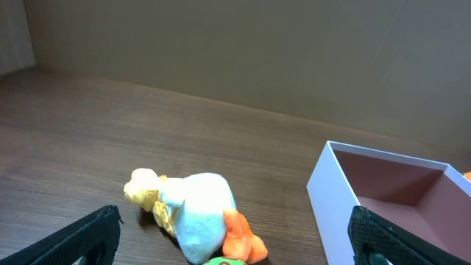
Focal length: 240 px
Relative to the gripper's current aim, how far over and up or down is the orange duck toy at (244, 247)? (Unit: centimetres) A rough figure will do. right 1 and down 14
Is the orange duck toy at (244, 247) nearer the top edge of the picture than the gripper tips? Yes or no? No
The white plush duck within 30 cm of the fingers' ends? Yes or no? Yes
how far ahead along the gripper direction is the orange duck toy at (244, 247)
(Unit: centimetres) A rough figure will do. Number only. 10
